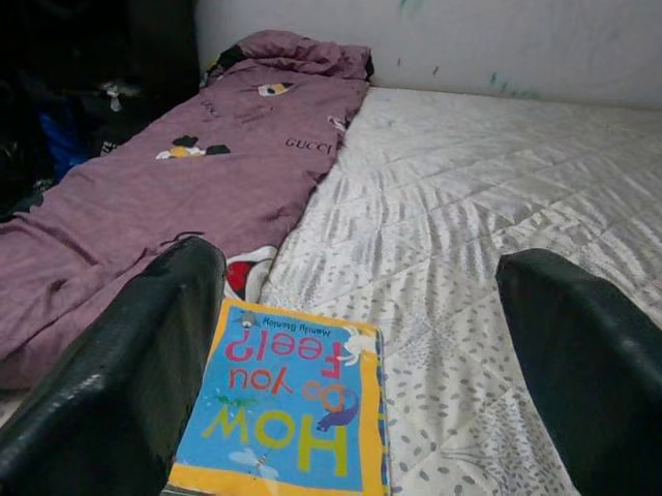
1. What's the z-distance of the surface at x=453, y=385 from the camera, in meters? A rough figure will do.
0.38 meters.
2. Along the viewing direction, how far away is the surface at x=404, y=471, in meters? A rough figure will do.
0.31 meters.
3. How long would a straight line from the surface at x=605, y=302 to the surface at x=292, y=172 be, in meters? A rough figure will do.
0.68 meters.
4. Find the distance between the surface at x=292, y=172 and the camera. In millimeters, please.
727 millimeters.
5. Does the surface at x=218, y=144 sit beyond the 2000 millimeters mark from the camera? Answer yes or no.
No.
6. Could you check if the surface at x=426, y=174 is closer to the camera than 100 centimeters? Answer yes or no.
Yes.
